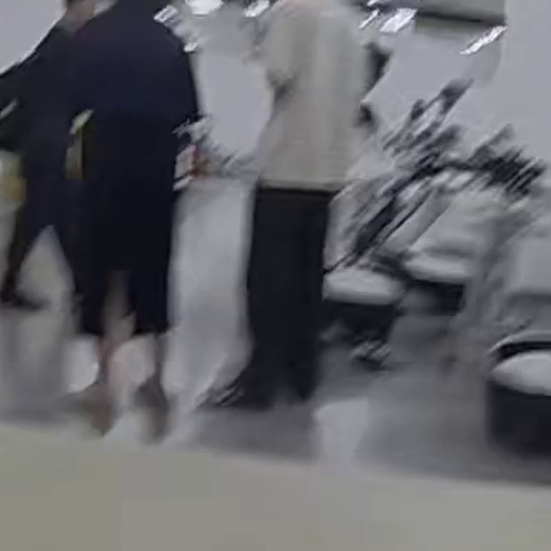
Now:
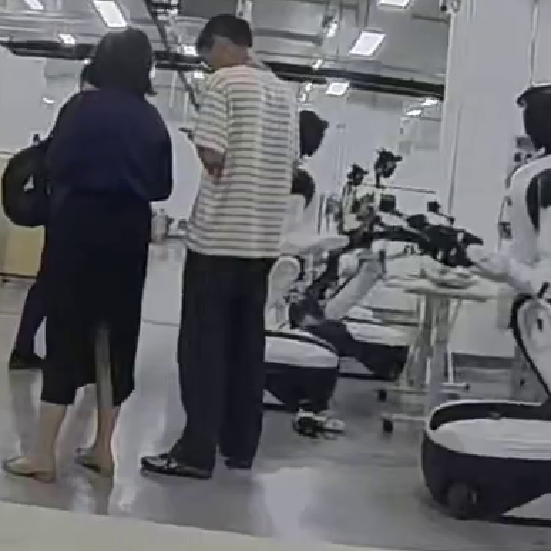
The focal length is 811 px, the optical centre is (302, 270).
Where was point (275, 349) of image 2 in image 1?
[335, 284]
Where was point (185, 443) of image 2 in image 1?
[248, 377]
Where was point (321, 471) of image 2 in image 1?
[381, 406]
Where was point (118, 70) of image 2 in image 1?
moved
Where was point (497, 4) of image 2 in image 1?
out of view
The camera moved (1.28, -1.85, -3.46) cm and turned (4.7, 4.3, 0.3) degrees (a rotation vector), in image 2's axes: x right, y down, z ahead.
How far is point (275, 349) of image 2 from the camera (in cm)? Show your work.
Same point in image 1: (335, 284)
Lens distortion: small
Without the rotation = (335, 284) rotated by (-4.7, -4.3, -0.3) degrees = (274, 351)
Disparity in y = 351 - 349 = 2 px, too small to triangulate
Depth ~ 422.2 cm
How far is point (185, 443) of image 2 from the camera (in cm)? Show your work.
Same point in image 1: (248, 377)
Lens distortion: small
Without the rotation = (248, 377) rotated by (-4.7, -4.3, -0.3) degrees = (186, 447)
Disparity in y = 447 - 443 = 4 px, too small to triangulate
Depth ~ 303.4 cm
